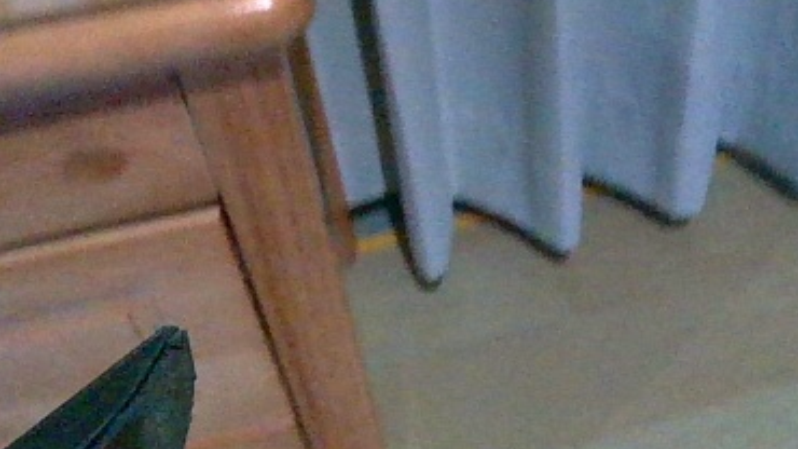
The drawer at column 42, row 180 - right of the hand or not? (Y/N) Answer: N
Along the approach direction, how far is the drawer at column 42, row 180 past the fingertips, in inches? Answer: 7.8 inches from the fingertips.
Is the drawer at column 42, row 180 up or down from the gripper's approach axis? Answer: Move down.
